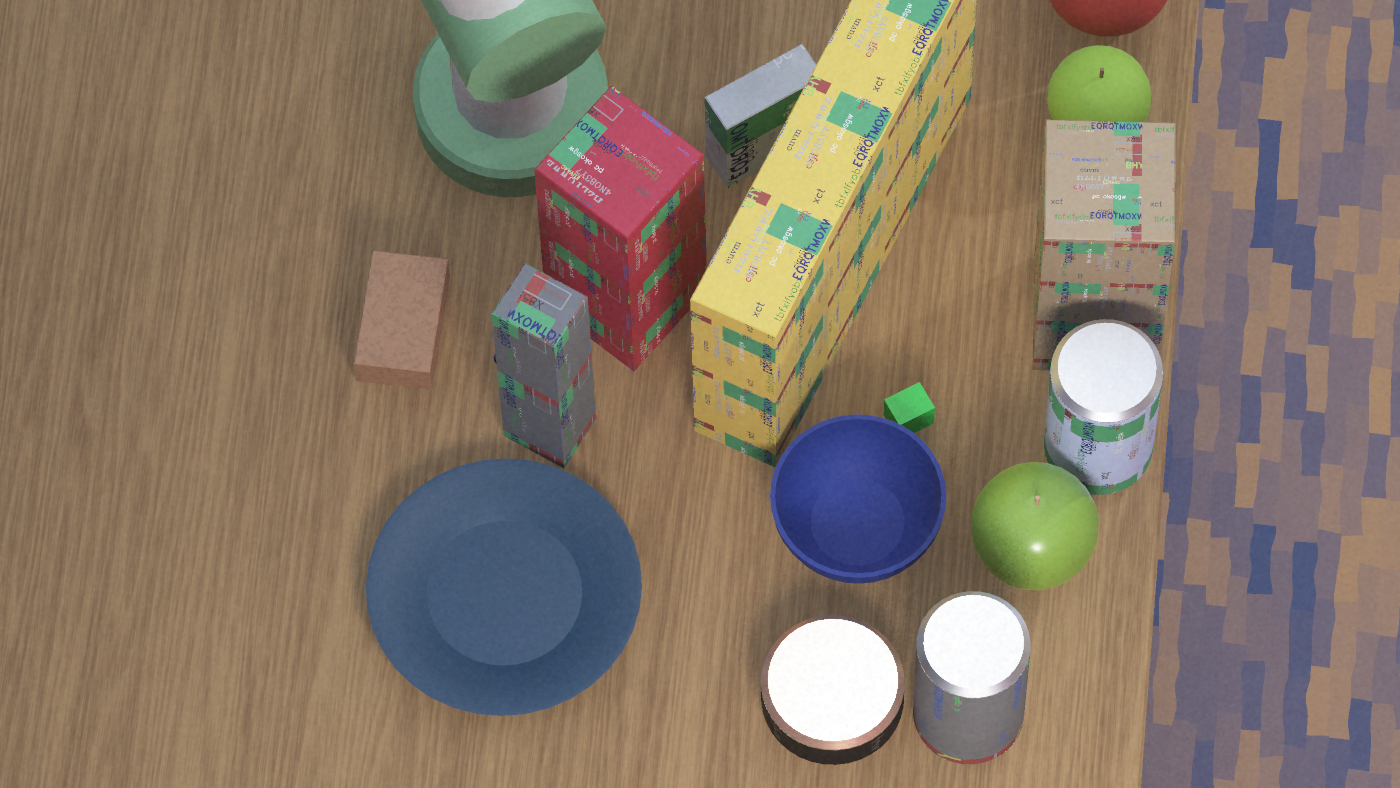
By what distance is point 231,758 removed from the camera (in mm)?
3936

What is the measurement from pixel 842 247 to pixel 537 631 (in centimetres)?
29.8

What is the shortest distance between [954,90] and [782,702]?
0.402 meters

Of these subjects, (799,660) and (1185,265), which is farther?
(1185,265)

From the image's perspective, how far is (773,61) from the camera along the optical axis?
401.6 centimetres

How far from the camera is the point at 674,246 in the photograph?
154.96 inches

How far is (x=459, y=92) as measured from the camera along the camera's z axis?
4.031 m

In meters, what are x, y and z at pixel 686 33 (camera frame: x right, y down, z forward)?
(-0.008, -0.224, 4.120)

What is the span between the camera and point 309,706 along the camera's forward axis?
394.8cm

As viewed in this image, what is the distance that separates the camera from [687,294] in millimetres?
4021

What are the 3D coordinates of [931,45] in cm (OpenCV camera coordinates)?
(13.6, -20.5, 389.6)

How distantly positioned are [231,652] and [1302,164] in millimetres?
1185

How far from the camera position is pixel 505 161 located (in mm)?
4048

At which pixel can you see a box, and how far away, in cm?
(753, 114), 400.3 cm

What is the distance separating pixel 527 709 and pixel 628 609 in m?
0.087

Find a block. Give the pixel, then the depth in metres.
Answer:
(910,408), 3.993 metres

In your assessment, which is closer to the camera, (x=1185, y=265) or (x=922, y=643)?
(x=922, y=643)

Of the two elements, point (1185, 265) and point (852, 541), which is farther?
point (1185, 265)

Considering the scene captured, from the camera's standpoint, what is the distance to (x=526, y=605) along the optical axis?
3.968 m
